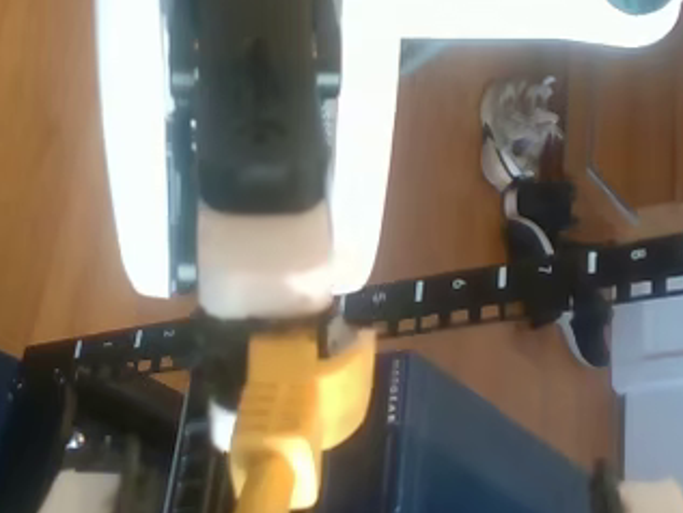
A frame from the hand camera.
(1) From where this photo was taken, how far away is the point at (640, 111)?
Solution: That's 346.3 cm.
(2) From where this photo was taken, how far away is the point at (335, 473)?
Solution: That's 60.7 cm.
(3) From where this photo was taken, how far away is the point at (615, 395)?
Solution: That's 305.2 cm.
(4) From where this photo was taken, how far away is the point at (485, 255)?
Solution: That's 301.1 cm.
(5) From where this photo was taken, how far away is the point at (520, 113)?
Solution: That's 308.5 cm.
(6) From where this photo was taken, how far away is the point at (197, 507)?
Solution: That's 64.1 cm.
